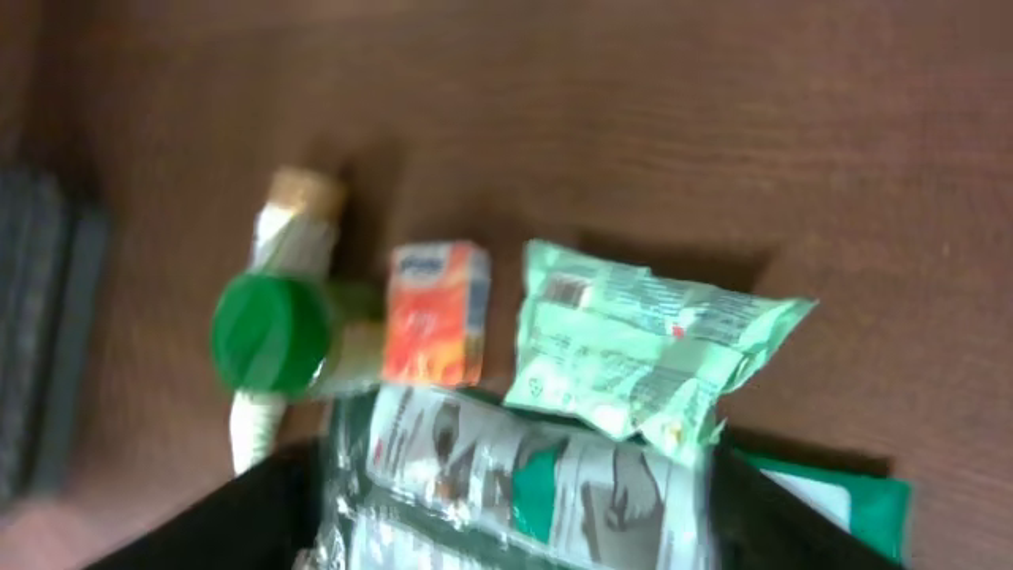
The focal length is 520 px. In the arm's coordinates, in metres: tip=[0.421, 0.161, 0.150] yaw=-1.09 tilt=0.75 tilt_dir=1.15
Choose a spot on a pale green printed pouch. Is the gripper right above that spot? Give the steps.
Pale green printed pouch: pixel (641, 342)
Where the gripper would land: (658, 411)
Gap right in the image ≈ -0.009 m
Gap up in the image ≈ 0.026 m
Image right, in the arm's axes = (cos(yaw), sin(yaw)) = (cos(-1.09), sin(-1.09)) = (0.462, -0.887)
Image up, in the arm's axes = (-sin(yaw), cos(yaw)) = (0.887, 0.462)
Move = gap right × image right + gap up × image up = -0.009 × (0.462, -0.887) + 0.026 × (0.887, 0.462) = (0.019, 0.020) m
Target = tip + move = (0.421, 0.161) + (0.019, 0.020) = (0.440, 0.181) m
Distance to move = √(0.019² + 0.020²) = 0.028 m
Lined up (within 0.02 m)? 0.028 ≥ 0.02, so no
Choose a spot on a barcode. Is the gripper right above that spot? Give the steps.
Barcode: pixel (567, 290)
Where the gripper would land: (658, 411)
Gap right in the image ≈ -0.043 m
Gap up in the image ≈ 0.050 m
Image right, in the arm's axes = (cos(yaw), sin(yaw)) = (cos(-1.09), sin(-1.09)) = (0.462, -0.887)
Image up, in the arm's axes = (-sin(yaw), cos(yaw)) = (0.887, 0.462)
Move = gap right × image right + gap up × image up = -0.043 × (0.462, -0.887) + 0.050 × (0.887, 0.462) = (0.024, 0.061) m
Target = tip + move = (0.421, 0.161) + (0.024, 0.061) = (0.445, 0.222) m
Distance to move = √(0.024² + 0.061²) = 0.066 m
Lined up (within 0.02 m)? 0.066 ≥ 0.02, so no
